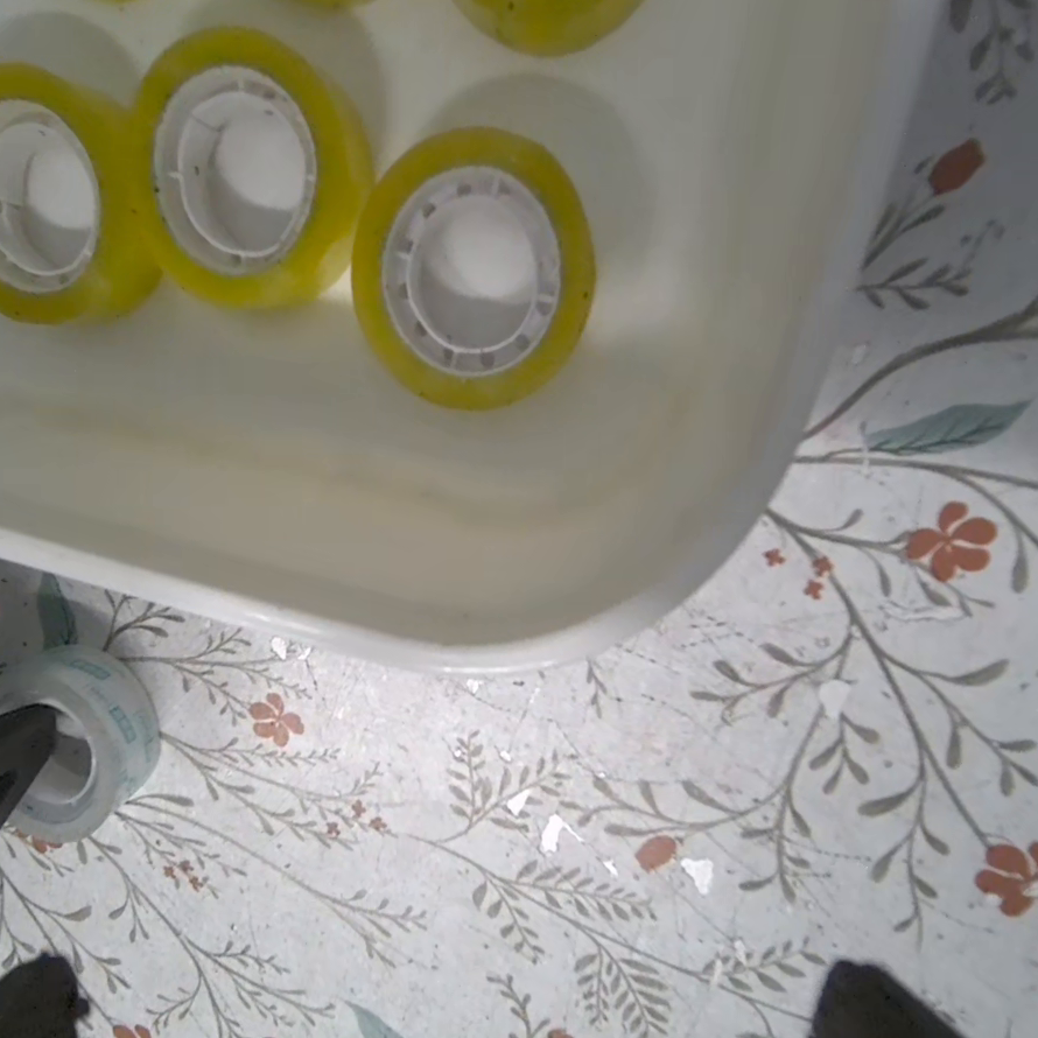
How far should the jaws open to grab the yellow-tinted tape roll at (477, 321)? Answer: 1.9 inches
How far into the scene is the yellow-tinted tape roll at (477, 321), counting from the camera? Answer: 6.7 inches
